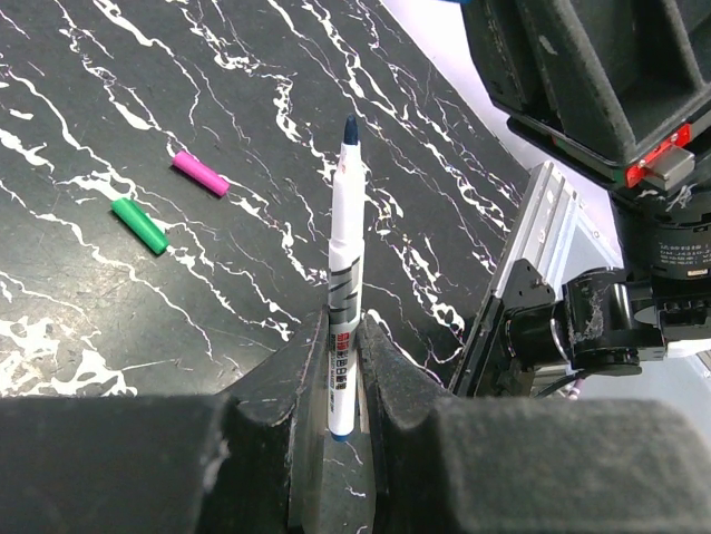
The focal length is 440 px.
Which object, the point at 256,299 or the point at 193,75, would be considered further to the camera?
the point at 193,75

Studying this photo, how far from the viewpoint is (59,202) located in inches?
10.30

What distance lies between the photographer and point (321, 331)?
125 millimetres

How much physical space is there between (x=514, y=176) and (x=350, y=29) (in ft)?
0.89

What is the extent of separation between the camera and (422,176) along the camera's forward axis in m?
0.46

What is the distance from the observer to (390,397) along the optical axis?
0.261 ft

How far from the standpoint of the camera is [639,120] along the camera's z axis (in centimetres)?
11.2

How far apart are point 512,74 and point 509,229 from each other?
42.7cm

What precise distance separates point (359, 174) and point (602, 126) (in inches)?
2.41

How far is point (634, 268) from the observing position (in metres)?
0.24

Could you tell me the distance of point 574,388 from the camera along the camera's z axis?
506 mm

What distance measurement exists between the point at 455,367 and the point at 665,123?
32.8 cm

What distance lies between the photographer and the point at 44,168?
0.26 m

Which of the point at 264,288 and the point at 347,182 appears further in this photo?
the point at 264,288

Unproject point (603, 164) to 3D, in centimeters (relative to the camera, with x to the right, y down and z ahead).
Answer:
(6.8, -2.8, 12.0)

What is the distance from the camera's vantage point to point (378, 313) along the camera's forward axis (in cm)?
37.7

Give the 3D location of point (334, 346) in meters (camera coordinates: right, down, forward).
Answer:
(-0.007, 0.026, 0.142)

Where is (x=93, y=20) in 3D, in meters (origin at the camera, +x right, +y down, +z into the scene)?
(-0.188, -0.176, 0.307)

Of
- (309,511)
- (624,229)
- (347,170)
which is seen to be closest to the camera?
(309,511)

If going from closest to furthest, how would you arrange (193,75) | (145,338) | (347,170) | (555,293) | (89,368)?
(347,170), (89,368), (145,338), (193,75), (555,293)

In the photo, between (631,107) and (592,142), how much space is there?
0.040 ft

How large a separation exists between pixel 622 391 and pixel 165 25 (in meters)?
0.65

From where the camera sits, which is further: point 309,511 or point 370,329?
point 370,329
